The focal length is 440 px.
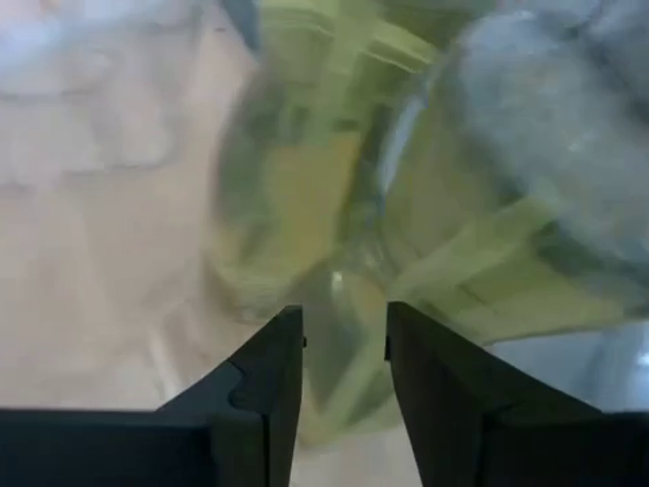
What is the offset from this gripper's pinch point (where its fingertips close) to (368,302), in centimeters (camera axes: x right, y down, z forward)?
(1.0, 0.1, 3.9)

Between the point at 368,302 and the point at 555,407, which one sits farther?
the point at 368,302

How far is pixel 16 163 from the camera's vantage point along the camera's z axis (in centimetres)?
23.5

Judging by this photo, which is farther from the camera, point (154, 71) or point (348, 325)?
point (154, 71)

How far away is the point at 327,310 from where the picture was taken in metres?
0.151

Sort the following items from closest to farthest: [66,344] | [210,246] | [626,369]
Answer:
[626,369] < [66,344] < [210,246]

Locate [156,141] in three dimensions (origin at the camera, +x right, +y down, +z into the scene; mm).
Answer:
(-107, -65, 269)

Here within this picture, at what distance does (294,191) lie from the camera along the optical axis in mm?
157

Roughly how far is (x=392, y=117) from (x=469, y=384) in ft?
0.381

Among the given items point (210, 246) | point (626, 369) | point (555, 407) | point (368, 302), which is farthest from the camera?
point (210, 246)

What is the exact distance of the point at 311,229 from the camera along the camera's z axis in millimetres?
155

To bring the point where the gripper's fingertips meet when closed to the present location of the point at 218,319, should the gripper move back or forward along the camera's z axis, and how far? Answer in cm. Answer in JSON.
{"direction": "forward", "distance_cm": 11.9}

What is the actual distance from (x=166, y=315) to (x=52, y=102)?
158 mm

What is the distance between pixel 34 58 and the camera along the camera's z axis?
0.889 ft

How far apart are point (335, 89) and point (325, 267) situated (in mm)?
66

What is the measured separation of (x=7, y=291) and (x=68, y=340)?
40mm

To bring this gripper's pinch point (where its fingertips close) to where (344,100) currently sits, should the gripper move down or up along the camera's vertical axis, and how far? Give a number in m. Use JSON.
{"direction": "up", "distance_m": 0.072}

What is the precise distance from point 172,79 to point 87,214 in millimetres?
119

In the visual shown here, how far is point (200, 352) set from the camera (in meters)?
0.219

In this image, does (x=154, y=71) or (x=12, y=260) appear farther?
(x=154, y=71)

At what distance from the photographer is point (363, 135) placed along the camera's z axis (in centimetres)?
16.0

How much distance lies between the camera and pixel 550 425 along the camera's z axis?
0.047m

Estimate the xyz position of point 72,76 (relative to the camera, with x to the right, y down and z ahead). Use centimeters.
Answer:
(-16.5, -10.9, 27.3)

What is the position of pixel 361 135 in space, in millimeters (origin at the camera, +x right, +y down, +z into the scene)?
(13, -39, 160)

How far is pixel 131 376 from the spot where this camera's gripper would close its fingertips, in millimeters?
143

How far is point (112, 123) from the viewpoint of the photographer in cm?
26.6
